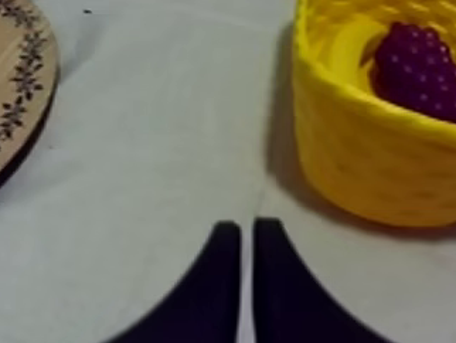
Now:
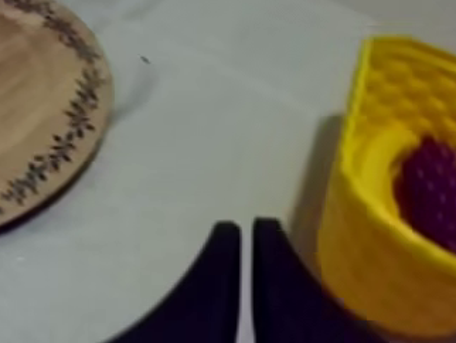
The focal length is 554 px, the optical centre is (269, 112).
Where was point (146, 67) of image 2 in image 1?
[89, 18]
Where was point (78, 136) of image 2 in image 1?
[27, 99]
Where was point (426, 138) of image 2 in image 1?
[394, 24]
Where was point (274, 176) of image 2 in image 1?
[240, 94]
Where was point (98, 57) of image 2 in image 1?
[37, 19]
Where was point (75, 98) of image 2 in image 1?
[20, 63]
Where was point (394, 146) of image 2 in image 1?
[361, 39]
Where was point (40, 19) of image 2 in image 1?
out of view
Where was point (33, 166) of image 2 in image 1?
out of view
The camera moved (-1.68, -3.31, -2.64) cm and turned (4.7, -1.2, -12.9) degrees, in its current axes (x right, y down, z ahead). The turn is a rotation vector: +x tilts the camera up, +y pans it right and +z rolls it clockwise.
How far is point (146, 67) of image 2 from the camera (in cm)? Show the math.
Same point in image 1: (89, 18)
Lens distortion: too large to triangulate
Depth by eye ≈ 47.0 cm
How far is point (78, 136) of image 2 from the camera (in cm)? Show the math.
Same point in image 1: (27, 99)
Lens distortion: too large to triangulate
Depth by eye ≈ 37.7 cm
